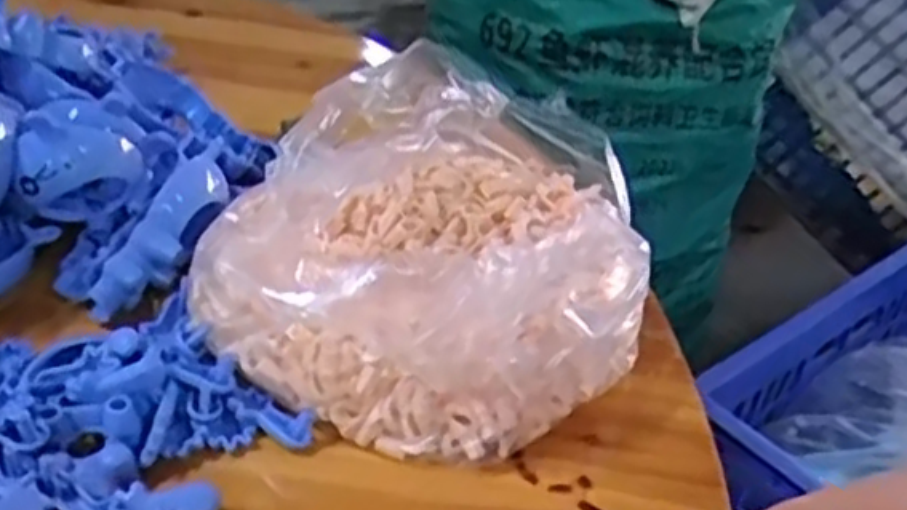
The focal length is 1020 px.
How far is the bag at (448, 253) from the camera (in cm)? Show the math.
Edges: (284, 135), (602, 392)
Real size: about 19.0 cm
Size in the image = sqrt((602 - 284)^2 + (392 - 135)^2) = 409 px
Distance = focal length * real size / size in the image = 1020 * 19.0 / 409 = 47.4 cm
